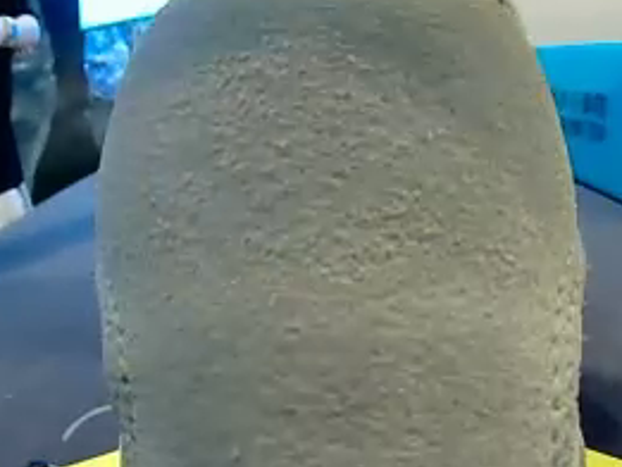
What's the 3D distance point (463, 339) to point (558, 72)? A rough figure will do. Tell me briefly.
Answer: Straight line: 0.50 m.
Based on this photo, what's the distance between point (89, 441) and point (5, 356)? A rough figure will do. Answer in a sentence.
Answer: That's roughly 0.11 m.
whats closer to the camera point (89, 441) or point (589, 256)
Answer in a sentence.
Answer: I'd say point (89, 441).
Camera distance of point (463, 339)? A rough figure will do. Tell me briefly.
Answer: Close to 0.05 m.
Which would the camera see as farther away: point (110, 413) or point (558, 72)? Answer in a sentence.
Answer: Point (558, 72) sits farther back.
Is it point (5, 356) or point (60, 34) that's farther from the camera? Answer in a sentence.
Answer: I think point (60, 34).
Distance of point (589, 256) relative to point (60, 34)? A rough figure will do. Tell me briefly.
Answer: Around 2.33 m, point to point.
